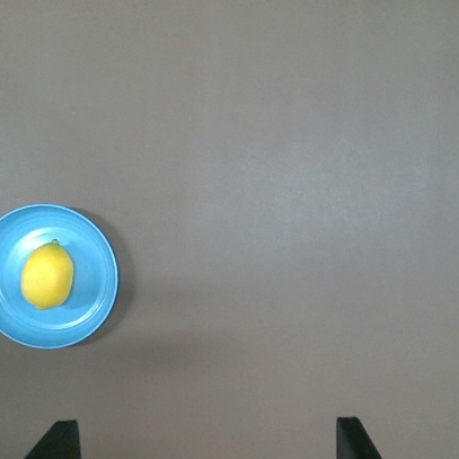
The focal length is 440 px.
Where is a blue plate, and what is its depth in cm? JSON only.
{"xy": [28, 227], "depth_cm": 60.9}
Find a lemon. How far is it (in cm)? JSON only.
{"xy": [46, 280], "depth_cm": 55.8}
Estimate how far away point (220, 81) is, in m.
0.60
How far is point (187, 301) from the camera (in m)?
0.62
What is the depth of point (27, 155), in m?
0.61
